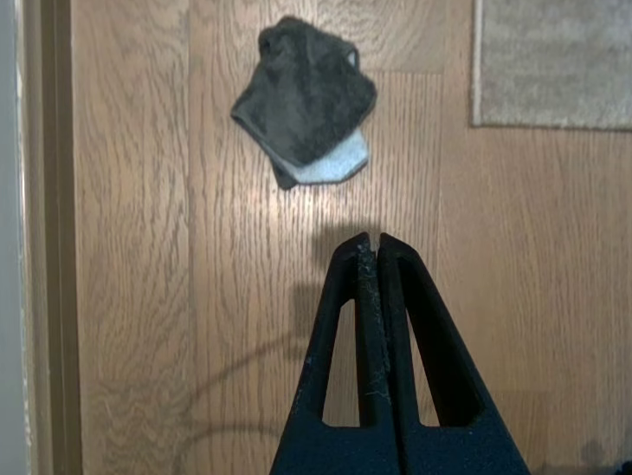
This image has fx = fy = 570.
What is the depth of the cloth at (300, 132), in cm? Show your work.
True size ~ 15.3 cm
Edge pixels: (280, 187), (337, 36)
Size in pixels = sqrt((337 - 280)**2 + (187 - 36)**2) = 161 px
Depth = focal length * true size / size in pixels = 570 * 15.3 / 161 = 54.2 cm
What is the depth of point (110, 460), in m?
0.609
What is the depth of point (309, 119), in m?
0.522
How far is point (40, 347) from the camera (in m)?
0.528
